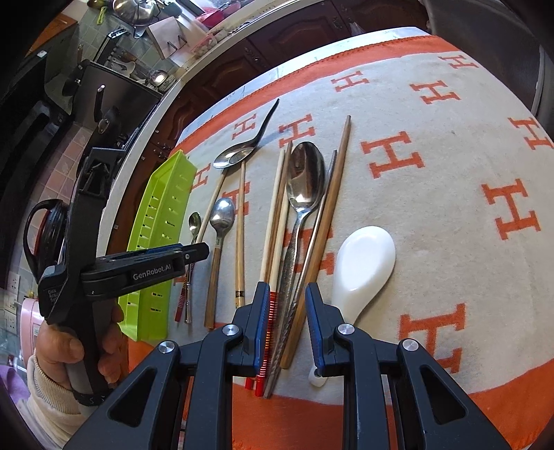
Is it the large steel spoon @ (x=305, y=187) or the white ceramic spoon @ (x=364, y=260) that's closer to the camera?
the white ceramic spoon
how far away is the orange-bordered cloth @ (x=450, y=173) from the camera in this shot
12.3 centimeters
Estimate the camera's range to the spot at pixel (x=193, y=130).
45.8 centimeters
In this image, is the spot at pixel (x=299, y=397) over 30 centimeters away from the camera? Answer yes or no.
no
How far off is the spot at pixel (x=418, y=269) from whoever took this picture?
12.0 centimeters
What's the length of the vector from the large steel spoon @ (x=305, y=187) to the white ceramic spoon @ (x=364, y=260)?
7.9 centimeters
